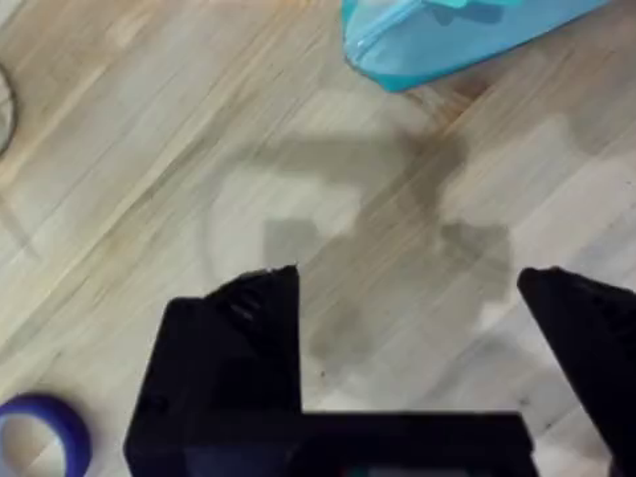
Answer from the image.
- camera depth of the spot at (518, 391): 389 mm
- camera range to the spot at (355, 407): 401 mm
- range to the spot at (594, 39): 358 mm
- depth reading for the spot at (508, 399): 390 mm
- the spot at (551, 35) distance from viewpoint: 360 mm
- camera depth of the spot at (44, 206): 406 mm
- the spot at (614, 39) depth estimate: 357 mm
